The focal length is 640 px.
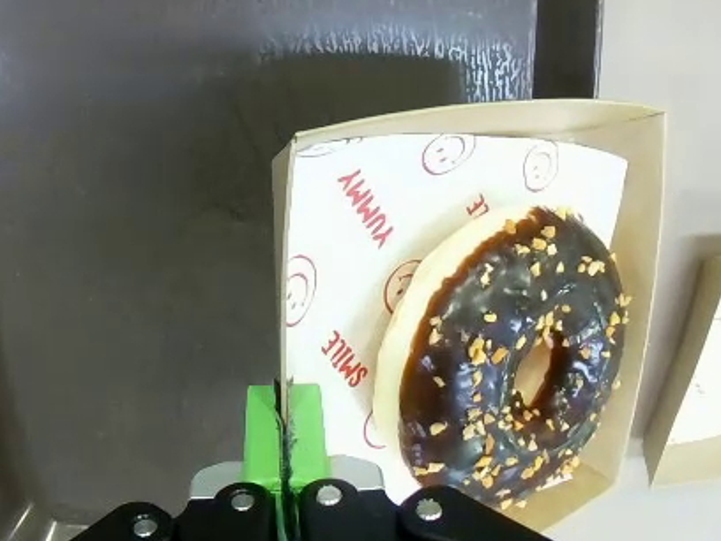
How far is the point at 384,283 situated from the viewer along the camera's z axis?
162 mm

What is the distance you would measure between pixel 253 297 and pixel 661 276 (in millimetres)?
212

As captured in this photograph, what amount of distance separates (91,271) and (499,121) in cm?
18.9

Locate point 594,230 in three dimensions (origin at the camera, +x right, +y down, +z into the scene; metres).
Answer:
(0.073, -0.011, 0.190)

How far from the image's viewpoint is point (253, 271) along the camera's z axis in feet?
0.91

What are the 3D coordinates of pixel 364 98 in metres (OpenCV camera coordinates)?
(0.002, -0.070, 0.255)

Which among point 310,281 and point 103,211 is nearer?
point 310,281

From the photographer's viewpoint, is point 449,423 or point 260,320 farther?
point 260,320

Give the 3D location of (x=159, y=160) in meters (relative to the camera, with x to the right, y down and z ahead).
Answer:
(-0.082, -0.045, 0.251)

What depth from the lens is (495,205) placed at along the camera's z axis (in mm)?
170

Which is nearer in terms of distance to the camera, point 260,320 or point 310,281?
point 310,281

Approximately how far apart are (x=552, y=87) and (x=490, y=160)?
0.12 m

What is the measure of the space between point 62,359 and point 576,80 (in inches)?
10.32

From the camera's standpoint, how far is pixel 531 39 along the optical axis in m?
0.26

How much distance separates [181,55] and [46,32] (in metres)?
0.06

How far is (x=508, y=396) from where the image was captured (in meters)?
0.17

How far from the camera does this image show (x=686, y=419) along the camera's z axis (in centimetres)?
36.3

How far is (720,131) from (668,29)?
0.06m

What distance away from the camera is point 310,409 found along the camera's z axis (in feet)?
0.44

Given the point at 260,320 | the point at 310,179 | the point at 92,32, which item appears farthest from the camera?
the point at 260,320

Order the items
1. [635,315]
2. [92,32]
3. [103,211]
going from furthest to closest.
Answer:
[103,211]
[92,32]
[635,315]

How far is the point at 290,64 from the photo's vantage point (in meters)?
0.24

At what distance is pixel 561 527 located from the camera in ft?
1.24
